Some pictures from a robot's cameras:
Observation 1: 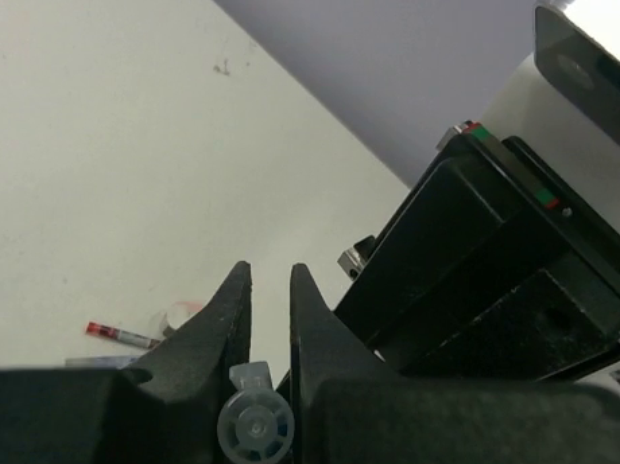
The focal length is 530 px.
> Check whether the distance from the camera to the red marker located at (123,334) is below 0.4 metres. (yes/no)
no
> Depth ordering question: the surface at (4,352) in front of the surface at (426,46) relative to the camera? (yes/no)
yes
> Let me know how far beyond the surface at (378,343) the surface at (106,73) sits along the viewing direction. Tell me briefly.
Roughly 0.475 metres farther from the camera.
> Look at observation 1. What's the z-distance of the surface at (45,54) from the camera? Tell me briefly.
It's roughly 0.598 metres from the lens.
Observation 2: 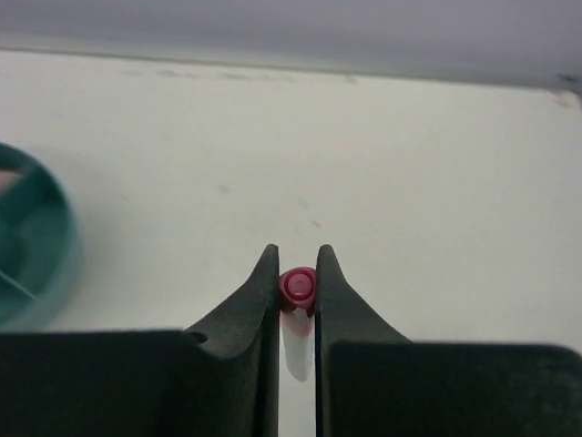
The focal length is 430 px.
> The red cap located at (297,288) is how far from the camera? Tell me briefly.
I'd estimate 0.127 metres.
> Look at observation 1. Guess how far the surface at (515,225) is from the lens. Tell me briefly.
Its depth is about 0.129 metres.
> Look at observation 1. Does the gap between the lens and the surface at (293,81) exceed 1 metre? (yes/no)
no
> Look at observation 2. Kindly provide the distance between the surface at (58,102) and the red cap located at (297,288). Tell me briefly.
Best guess: 0.431 metres.
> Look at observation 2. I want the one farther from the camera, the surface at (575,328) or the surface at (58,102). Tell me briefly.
The surface at (575,328) is further.
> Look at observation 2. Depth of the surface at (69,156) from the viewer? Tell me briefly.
It's about 0.439 metres away.
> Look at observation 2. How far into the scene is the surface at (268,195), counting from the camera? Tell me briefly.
Its depth is about 0.482 metres.
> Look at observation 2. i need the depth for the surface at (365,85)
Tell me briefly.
0.582 metres or so.
